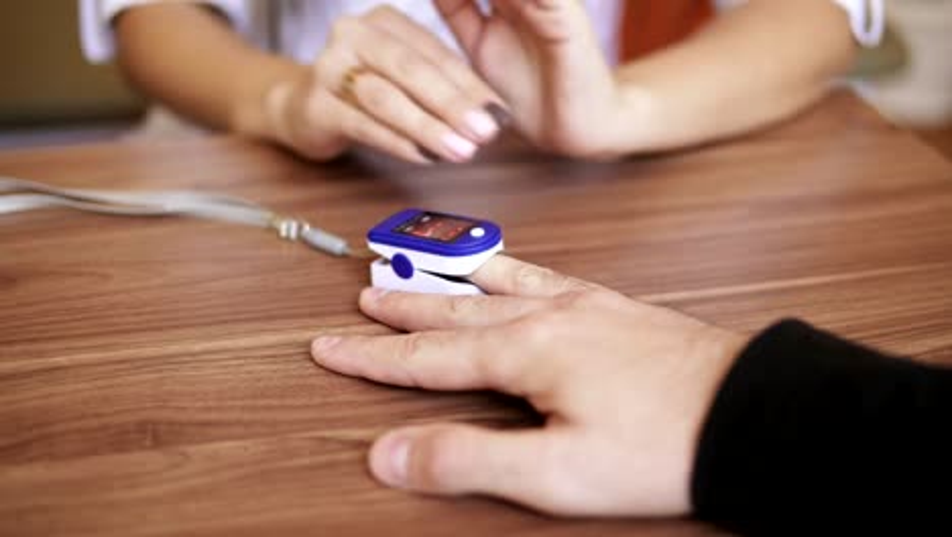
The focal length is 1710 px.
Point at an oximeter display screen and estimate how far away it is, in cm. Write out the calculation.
Location: (436, 226)
Edges: (397, 226), (474, 224)
Size in pixels = √((474 - 397)² + (226 - 224)²) = 77 px
True size ≈ 3.4 cm
Depth = focal length × true size / size in pixels = 1710 × 3.4 / 77 = 75.5 cm
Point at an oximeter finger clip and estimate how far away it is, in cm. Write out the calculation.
Location: (432, 251)
Edges: (373, 251), (501, 247)
Size in pixels = √((501 - 373)² + (251 - 247)²) = 128 px
True size ≈ 5.6 cm
Depth = focal length × true size / size in pixels = 1710 × 5.6 / 128 = 74.8 cm
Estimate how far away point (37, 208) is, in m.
0.866
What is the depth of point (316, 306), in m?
0.762
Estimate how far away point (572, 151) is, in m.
0.898
